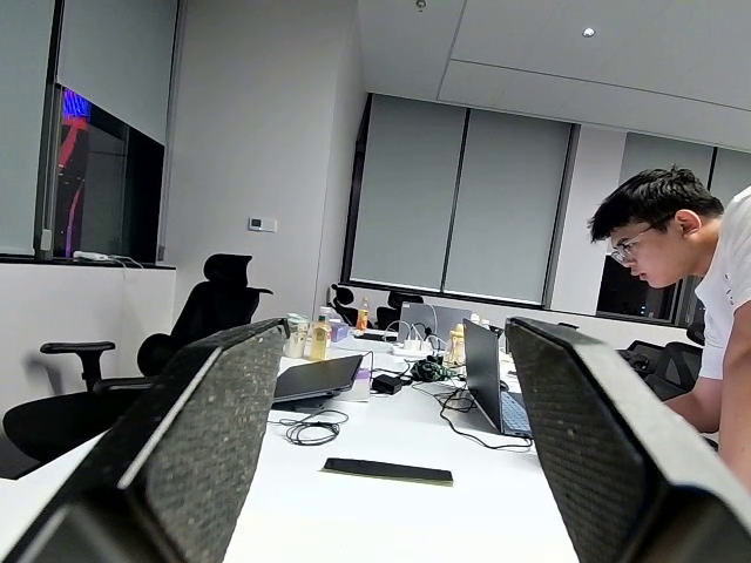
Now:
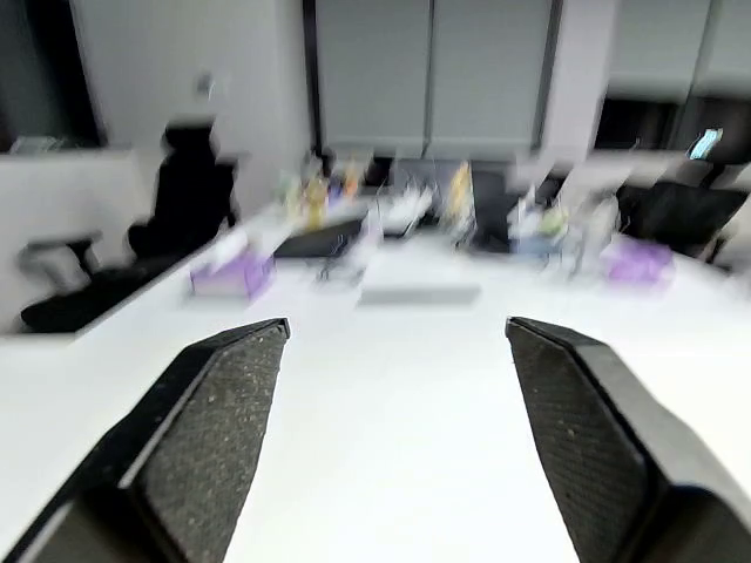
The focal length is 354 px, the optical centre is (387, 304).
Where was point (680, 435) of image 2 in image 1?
on the gripper
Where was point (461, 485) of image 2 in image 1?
out of view
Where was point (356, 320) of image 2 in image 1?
[306, 499]
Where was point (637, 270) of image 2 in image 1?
hidden
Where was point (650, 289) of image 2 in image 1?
hidden
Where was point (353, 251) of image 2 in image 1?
[337, 402]
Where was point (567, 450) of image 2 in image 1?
on the gripper
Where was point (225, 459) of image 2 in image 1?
on the gripper
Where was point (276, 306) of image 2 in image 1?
hidden
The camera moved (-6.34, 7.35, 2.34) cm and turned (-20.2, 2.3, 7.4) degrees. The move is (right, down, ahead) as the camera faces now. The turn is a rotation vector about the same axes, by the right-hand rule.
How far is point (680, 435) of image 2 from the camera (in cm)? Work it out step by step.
Same point in image 1: it moves with the camera, so can't triangulate
Depth: about 5.1 cm
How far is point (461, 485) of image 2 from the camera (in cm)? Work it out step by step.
Same point in image 1: out of view, so can't triangulate
Depth: about 28.2 cm
